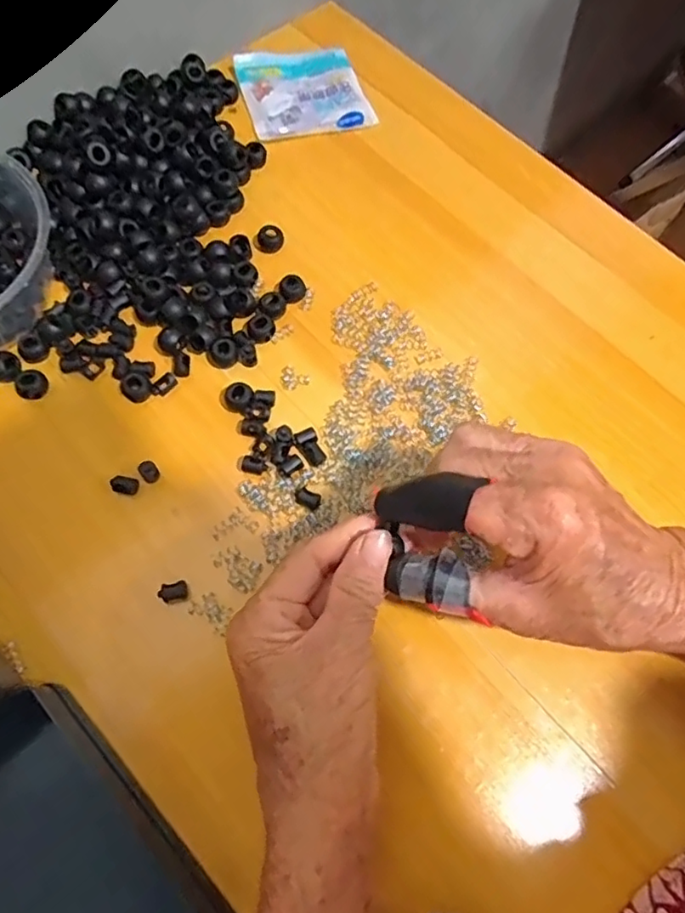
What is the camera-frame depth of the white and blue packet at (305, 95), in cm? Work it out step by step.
Edge pixels: (243, 100), (360, 84)
Real size parallel to the image plane ≈ 9.3 cm
Apparent size = sqrt((360 - 243)^2 + (100 - 84)^2) = 118 px
Focal length ≈ 590 px
Depth = focal length * real size / apparent size = 590 * 9.3 / 118 = 46.5 cm
